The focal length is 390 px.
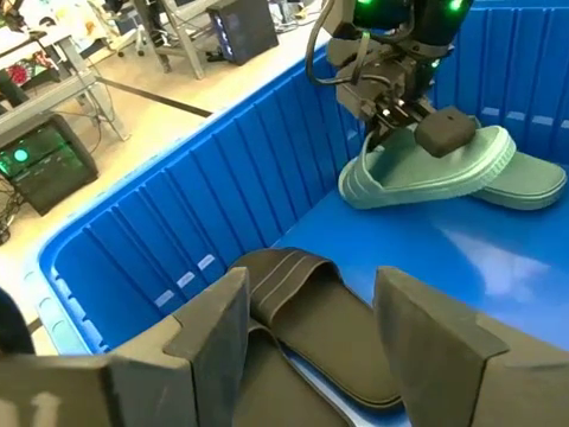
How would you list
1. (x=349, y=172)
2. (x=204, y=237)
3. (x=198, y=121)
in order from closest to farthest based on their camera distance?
(x=204, y=237), (x=349, y=172), (x=198, y=121)

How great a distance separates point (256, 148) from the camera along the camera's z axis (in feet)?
1.512

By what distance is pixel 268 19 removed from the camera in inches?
136.18

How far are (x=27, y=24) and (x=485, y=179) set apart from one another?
3.291 m

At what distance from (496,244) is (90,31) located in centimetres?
600.5

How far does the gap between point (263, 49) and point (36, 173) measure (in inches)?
86.85

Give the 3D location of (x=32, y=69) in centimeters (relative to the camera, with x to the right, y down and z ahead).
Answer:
(-180.5, -103.2, 270.4)

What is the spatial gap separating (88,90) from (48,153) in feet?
1.938

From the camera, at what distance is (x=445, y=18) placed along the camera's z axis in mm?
344

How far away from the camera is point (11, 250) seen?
232.0 centimetres

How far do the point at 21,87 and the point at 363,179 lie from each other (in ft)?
10.120

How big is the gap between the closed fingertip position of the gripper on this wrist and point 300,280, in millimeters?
296

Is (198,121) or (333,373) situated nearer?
(333,373)

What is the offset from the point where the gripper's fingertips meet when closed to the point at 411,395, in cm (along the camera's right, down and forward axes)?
(2.0, 2.0, -2.6)

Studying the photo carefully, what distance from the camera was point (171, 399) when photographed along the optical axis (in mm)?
48

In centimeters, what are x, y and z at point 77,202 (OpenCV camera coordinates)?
(-137.5, -7.4, 251.7)

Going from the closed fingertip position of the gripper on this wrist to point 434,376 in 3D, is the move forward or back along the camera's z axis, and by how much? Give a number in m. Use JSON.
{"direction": "back", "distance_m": 0.036}

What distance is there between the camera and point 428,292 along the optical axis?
86 millimetres

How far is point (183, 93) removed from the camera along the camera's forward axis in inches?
133.96

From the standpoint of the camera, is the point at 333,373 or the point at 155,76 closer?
the point at 333,373

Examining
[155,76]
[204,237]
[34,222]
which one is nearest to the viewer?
[204,237]

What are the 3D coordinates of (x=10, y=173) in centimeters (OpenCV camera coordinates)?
(-171.6, -24.8, 235.2)

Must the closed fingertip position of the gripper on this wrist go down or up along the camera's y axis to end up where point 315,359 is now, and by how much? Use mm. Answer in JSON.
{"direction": "down", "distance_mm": 123}

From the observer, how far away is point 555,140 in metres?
0.486

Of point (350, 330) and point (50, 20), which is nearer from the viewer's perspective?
point (350, 330)

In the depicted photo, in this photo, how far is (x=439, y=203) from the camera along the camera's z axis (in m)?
0.510

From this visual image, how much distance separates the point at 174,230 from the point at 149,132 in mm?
2820
